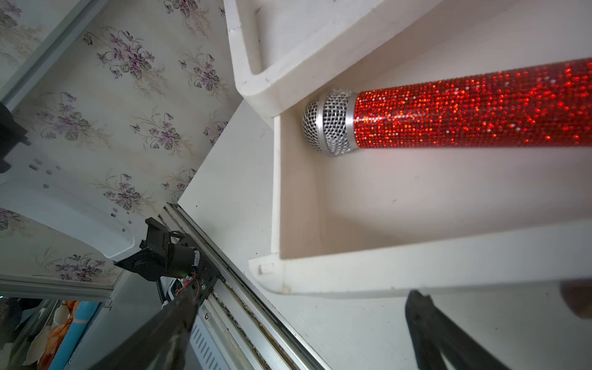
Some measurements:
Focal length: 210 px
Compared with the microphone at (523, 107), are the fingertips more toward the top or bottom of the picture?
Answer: bottom
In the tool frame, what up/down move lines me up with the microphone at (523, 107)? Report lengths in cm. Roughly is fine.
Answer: 7 up
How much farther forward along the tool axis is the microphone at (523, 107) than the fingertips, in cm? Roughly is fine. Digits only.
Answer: 5
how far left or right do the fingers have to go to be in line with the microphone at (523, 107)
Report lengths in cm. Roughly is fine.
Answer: 11 to the right
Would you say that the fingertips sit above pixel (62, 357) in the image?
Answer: yes
